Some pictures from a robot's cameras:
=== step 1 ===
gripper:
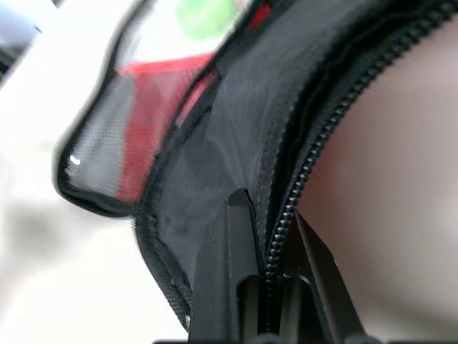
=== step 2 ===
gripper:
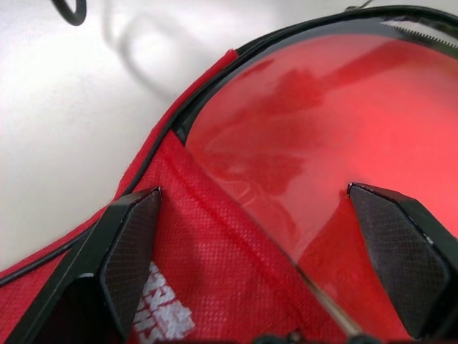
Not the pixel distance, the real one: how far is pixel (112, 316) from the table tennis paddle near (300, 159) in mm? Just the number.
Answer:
82
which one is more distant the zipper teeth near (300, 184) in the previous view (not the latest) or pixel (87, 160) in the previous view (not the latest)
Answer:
pixel (87, 160) in the previous view (not the latest)
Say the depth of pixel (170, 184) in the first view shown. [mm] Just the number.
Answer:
157
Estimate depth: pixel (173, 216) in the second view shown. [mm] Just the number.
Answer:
101
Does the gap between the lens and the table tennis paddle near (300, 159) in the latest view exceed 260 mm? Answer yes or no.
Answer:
no
